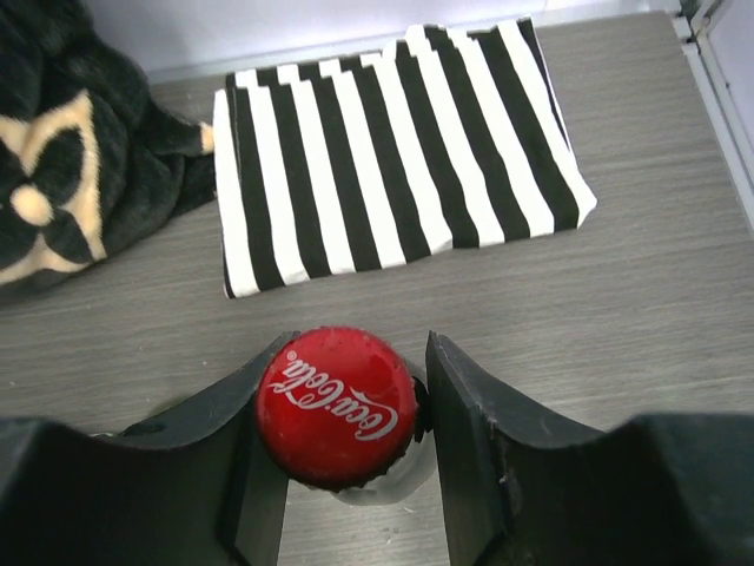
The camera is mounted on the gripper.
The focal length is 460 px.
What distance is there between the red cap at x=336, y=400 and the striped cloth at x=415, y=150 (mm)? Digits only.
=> 323
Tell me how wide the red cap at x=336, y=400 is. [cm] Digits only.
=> 3.0
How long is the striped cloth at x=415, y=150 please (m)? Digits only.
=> 0.280
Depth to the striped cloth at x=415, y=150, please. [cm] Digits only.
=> 37.5
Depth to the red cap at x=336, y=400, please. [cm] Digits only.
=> 8.4
